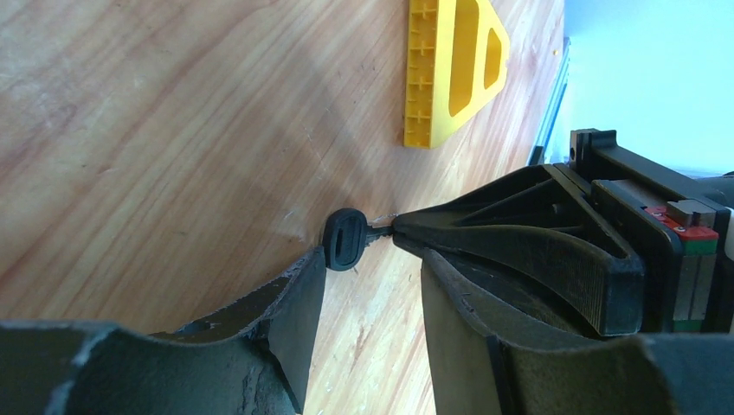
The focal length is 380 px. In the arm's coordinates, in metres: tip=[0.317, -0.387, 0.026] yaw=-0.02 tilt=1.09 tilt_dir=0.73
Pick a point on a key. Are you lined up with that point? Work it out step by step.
Key: at (350, 233)
Going straight down, the gripper lands at: (370, 254)
Error right in the picture: about 0.004 m
Error up in the picture: about 0.005 m
Picture right, in the arm's axes = (cos(yaw), sin(yaw)) = (cos(-0.02), sin(-0.02)) = (1.000, -0.020)
Picture up, in the arm's axes = (-sin(yaw), cos(yaw)) = (0.020, 1.000)
Move = error right * picture right + error up * picture up = 0.004 * (1.000, -0.020) + 0.005 * (0.020, 1.000) = (0.004, 0.005) m
Target = tip + move = (0.317, -0.387) + (0.004, 0.005) = (0.321, -0.382) m
Distance to move = sqrt(0.004^2 + 0.005^2) = 0.006 m
Lined up (within 0.02 m)? 0.006 < 0.02, so yes
